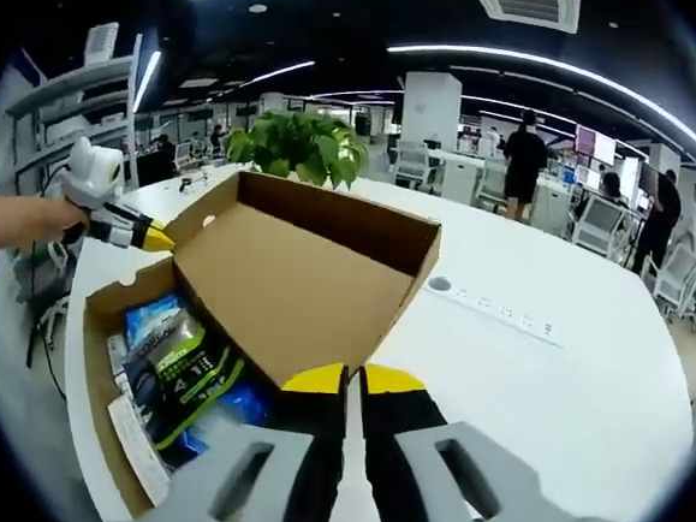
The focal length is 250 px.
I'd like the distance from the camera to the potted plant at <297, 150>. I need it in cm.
Around 55.5 centimeters.
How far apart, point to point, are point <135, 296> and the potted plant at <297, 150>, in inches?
Around 18.4 inches, point to point.
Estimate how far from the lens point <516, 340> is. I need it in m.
Roughly 0.294 meters from the viewpoint.
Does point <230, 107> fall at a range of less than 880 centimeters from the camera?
yes
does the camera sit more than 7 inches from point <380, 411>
no
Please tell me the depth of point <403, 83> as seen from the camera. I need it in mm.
Its depth is about 4743 millimeters.
